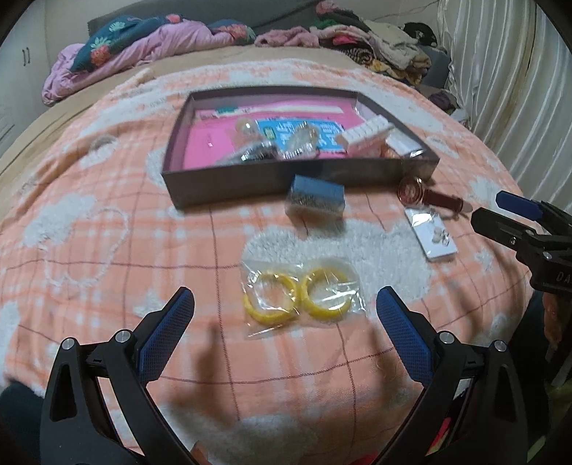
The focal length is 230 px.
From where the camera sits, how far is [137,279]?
142 millimetres

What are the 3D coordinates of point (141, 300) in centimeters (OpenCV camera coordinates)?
(-10.5, 5.0, 13.4)

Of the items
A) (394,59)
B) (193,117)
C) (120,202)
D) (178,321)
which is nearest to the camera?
(178,321)

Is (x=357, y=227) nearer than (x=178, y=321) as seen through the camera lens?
No

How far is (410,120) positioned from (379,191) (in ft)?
0.976

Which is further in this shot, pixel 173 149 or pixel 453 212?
pixel 453 212

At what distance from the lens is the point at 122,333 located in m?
0.061

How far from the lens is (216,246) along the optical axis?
0.167 meters

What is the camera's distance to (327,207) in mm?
172

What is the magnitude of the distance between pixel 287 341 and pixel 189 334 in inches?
2.56

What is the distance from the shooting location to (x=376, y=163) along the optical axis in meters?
0.199

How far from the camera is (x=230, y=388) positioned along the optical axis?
0.368 feet

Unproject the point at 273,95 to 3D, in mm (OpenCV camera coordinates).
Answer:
(-21, -230, 326)

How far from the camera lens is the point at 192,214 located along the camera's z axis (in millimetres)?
183

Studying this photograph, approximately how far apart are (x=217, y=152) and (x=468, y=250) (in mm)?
306

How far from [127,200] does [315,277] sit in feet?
0.626

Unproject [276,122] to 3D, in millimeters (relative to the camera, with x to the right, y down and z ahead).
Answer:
(-13, -152, 285)

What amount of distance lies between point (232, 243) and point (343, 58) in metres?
1.231

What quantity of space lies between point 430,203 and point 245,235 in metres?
0.190

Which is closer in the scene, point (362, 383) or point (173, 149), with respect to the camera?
point (362, 383)

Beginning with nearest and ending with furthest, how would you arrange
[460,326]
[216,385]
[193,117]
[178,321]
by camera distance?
[178,321]
[216,385]
[460,326]
[193,117]

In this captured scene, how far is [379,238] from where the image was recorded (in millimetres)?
192

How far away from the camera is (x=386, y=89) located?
54.2cm
